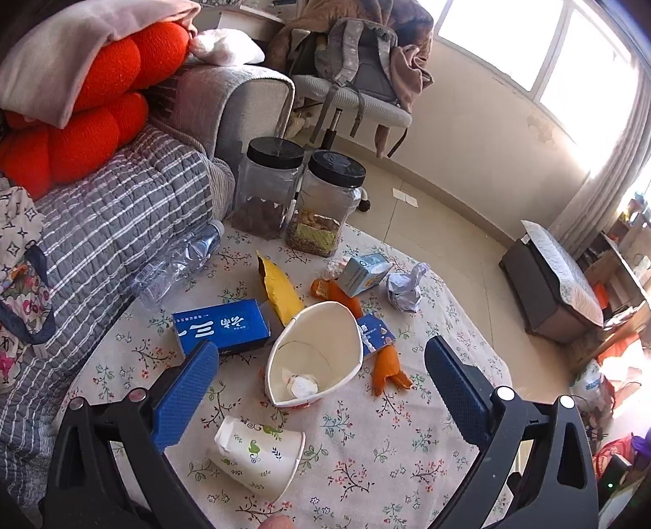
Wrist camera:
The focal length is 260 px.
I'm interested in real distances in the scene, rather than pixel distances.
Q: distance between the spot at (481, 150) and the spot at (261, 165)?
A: 167.5 cm
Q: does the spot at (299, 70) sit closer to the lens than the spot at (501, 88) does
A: yes
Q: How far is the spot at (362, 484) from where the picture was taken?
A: 21.3 cm
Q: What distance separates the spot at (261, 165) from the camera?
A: 36.0 cm
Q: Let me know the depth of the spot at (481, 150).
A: 138.4 cm
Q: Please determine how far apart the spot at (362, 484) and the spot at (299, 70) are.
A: 133.3 cm
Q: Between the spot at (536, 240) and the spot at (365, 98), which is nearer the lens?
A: the spot at (365, 98)
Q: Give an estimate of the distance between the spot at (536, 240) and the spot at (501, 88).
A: 101.7 cm
